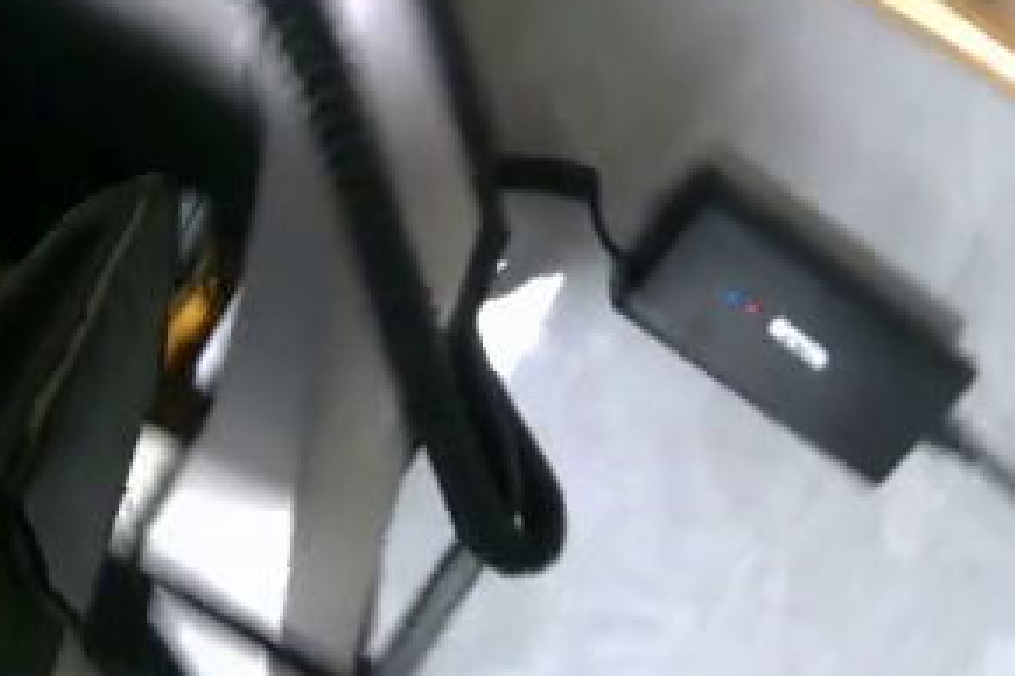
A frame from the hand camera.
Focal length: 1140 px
the small black box - width	11 centimetres
depth reading for the small black box	70 centimetres
the small black box max extent	23 centimetres
